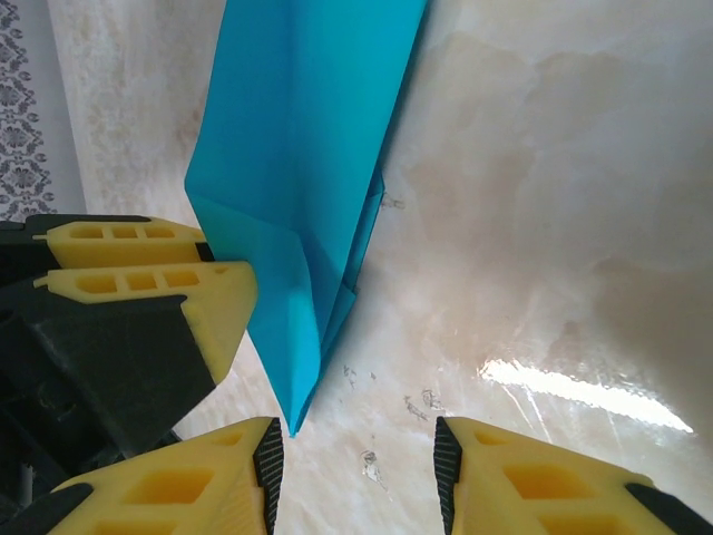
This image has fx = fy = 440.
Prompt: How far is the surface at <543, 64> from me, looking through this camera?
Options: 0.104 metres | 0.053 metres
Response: 0.104 metres

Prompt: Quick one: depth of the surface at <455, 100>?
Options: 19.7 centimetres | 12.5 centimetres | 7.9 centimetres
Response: 12.5 centimetres

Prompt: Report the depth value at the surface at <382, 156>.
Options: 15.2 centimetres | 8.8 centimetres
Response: 15.2 centimetres

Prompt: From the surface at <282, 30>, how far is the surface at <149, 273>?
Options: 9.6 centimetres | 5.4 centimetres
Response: 9.6 centimetres

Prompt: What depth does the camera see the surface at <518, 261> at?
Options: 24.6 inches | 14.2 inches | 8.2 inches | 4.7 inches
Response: 4.7 inches

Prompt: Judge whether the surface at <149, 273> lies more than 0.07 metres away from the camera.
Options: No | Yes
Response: Yes

